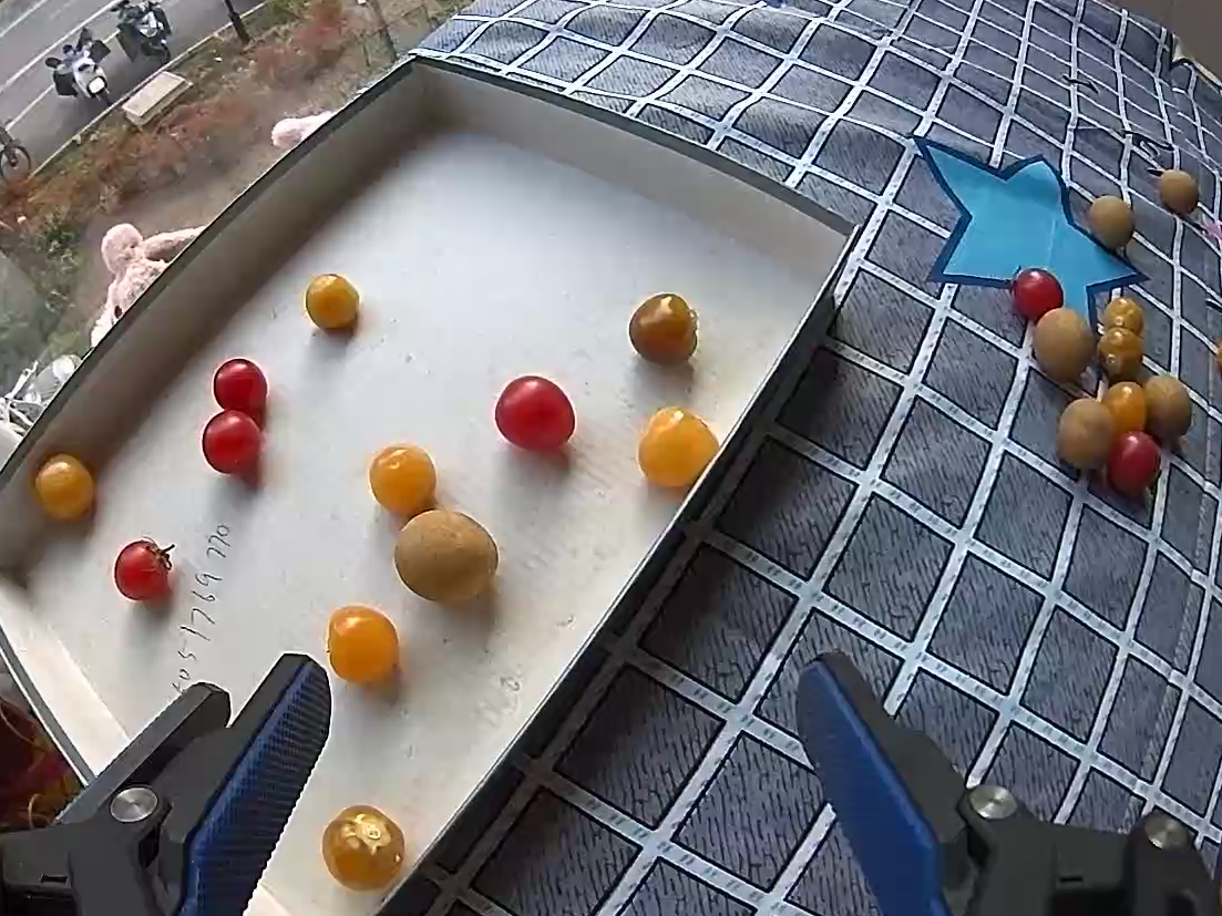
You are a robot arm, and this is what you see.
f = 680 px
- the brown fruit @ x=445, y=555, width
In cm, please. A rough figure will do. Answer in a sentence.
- I'd say 3 cm.
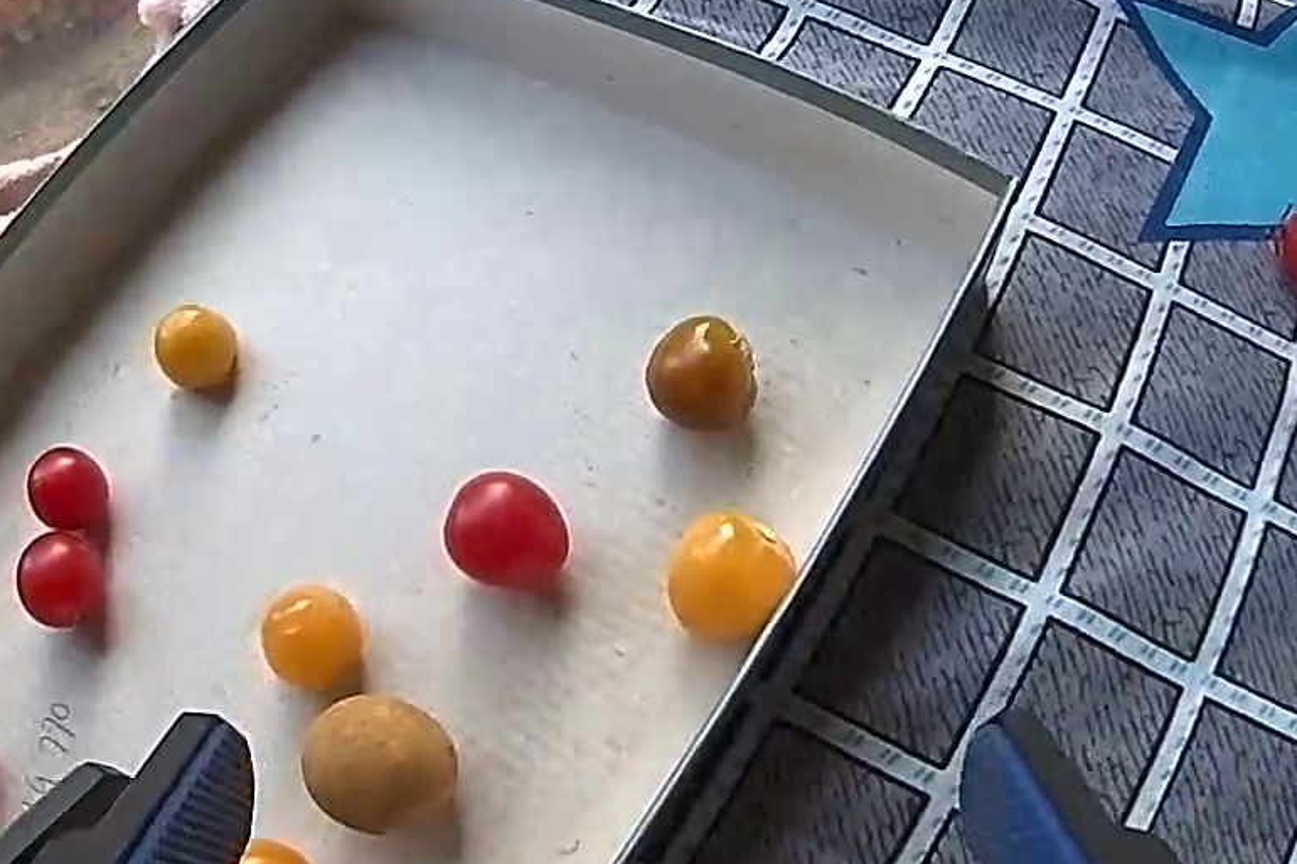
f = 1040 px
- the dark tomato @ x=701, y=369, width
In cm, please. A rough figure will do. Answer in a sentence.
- I'd say 2 cm.
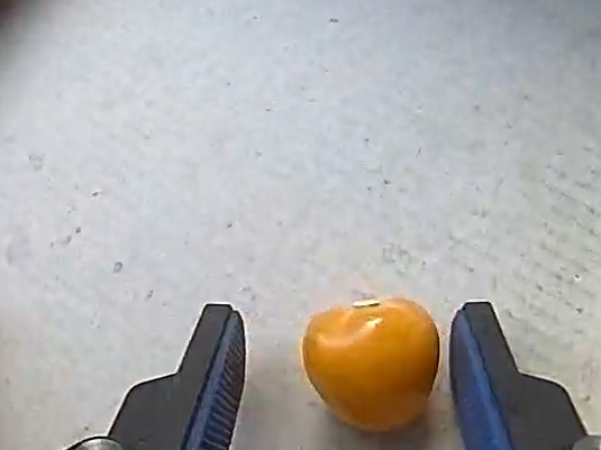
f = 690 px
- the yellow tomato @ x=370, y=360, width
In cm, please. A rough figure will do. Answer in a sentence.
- I'd say 2 cm.
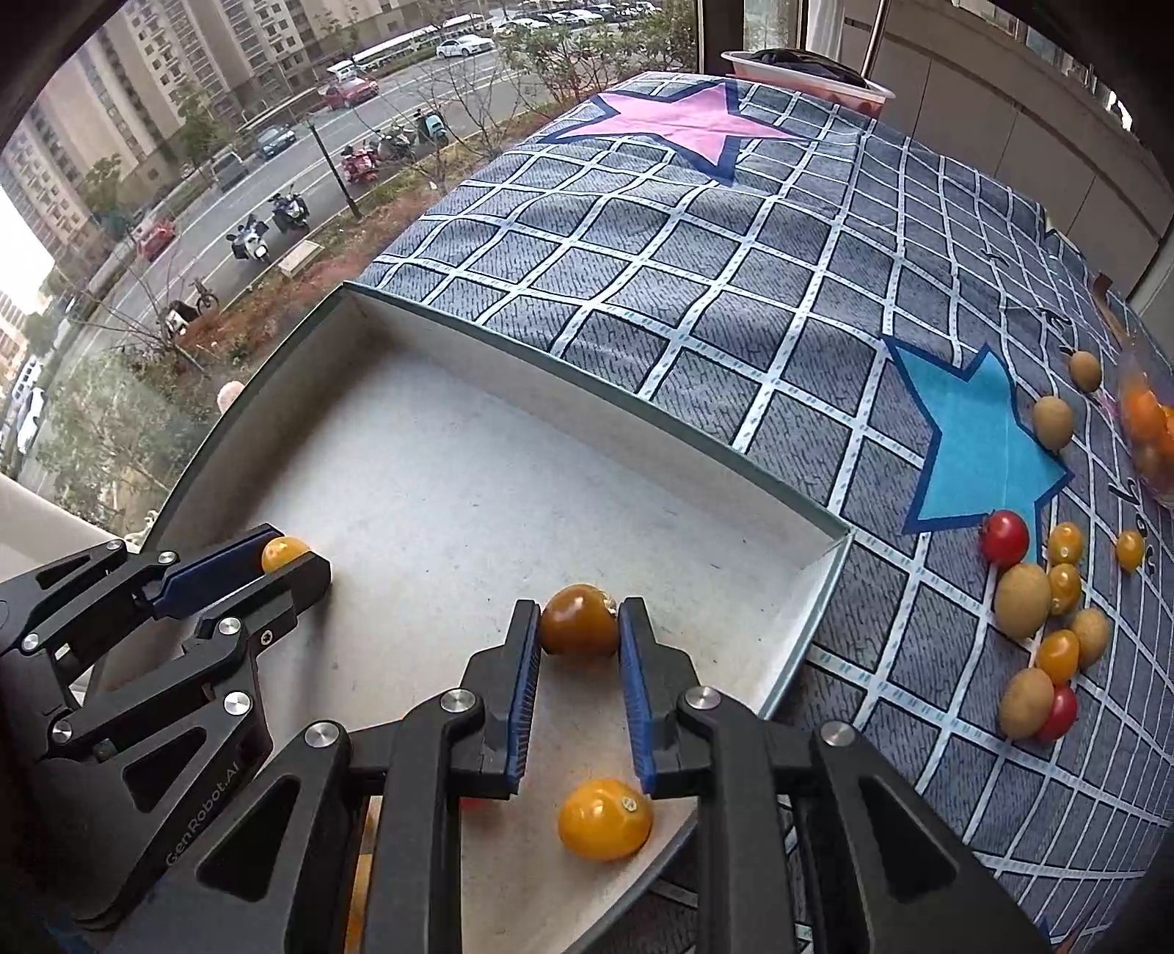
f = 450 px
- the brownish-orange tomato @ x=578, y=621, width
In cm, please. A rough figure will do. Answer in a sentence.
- I'd say 2 cm.
